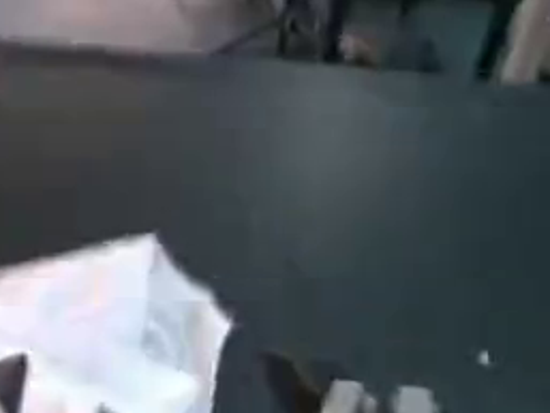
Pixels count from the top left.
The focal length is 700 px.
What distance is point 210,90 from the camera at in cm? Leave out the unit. 56.2
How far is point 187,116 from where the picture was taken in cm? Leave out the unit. 52.3
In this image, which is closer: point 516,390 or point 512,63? point 516,390
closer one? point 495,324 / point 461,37 point 495,324
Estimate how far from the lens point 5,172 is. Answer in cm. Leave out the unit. 42.9
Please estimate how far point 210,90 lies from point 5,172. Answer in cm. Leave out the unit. 19.3
